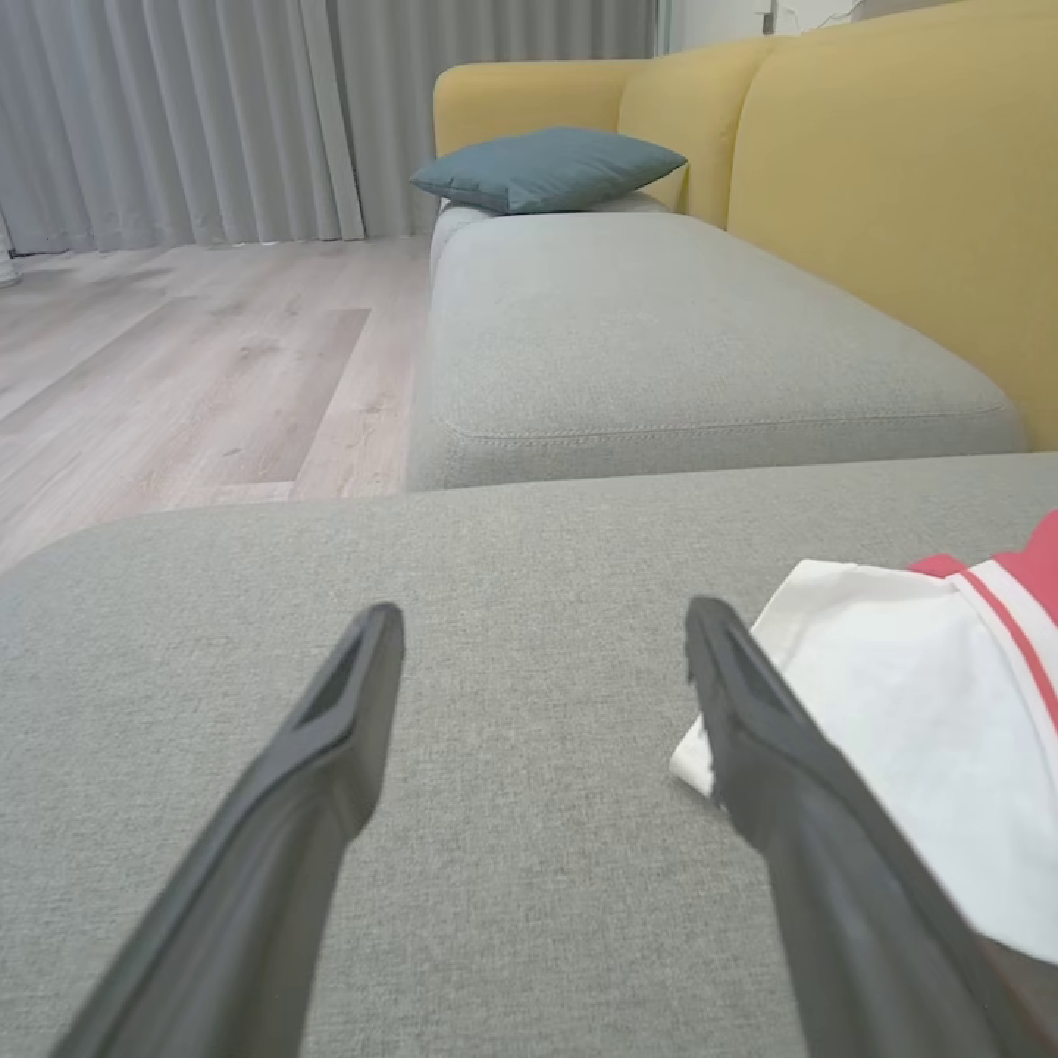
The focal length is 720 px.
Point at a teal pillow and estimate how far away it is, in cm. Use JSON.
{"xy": [557, 171], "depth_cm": 154.4}
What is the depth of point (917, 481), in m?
0.422
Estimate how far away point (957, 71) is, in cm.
78.2
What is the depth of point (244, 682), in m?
0.290
